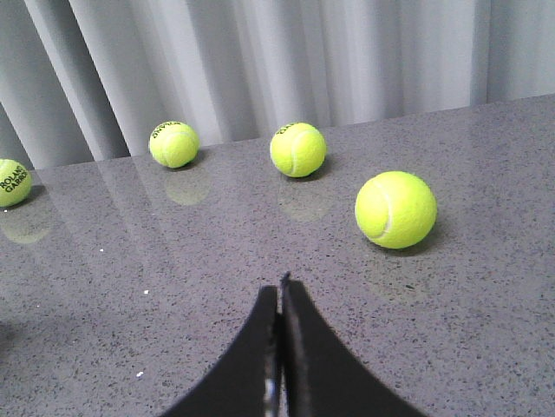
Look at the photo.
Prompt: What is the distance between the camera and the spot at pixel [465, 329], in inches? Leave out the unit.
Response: 11.5

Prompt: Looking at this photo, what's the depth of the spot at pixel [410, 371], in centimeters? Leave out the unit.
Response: 27.4

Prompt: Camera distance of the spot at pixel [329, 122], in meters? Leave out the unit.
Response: 0.678

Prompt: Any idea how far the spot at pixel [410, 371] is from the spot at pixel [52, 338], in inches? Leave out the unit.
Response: 11.4

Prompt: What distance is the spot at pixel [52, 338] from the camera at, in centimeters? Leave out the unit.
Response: 36.6

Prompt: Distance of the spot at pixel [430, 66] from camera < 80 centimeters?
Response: Yes.

